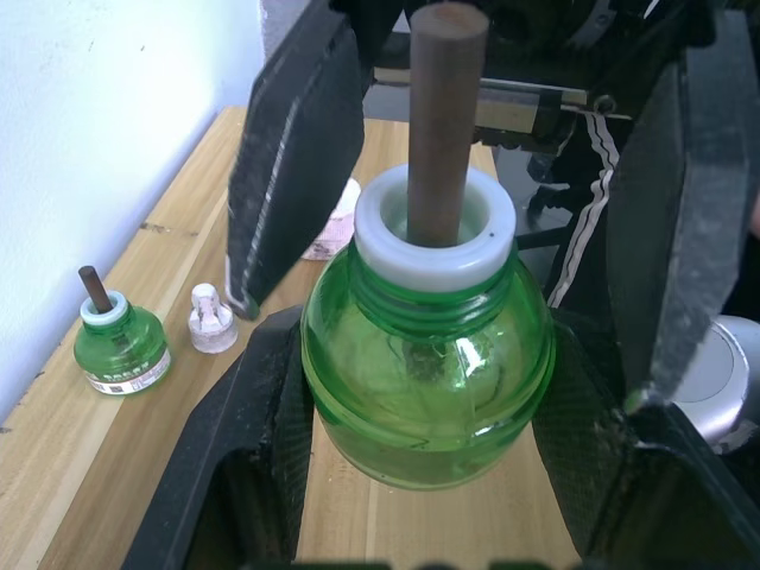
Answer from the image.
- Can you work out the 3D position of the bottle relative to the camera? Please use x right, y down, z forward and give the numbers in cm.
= 0.7, 0.8, 6.4
